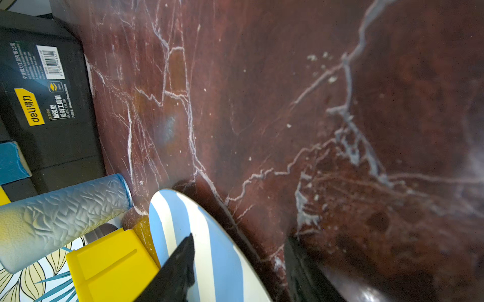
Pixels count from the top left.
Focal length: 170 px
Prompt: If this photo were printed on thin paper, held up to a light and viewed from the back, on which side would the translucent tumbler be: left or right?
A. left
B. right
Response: B

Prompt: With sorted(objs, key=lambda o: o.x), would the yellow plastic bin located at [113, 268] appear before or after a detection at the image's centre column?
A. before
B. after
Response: A

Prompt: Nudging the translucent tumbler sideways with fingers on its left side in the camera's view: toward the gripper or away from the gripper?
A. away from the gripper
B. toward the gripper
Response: B

